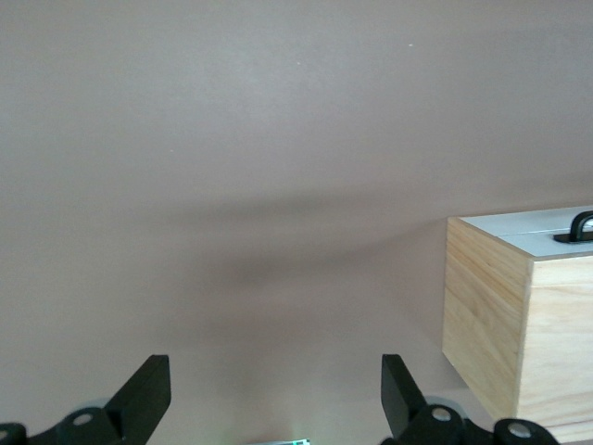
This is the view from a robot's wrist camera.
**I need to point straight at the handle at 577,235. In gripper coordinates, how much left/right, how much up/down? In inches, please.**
13.8 in right, then 1.1 in up.

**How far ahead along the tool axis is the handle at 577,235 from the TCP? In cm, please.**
27.5 cm.

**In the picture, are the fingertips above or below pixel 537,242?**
Below.

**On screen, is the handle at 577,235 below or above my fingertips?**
Above.

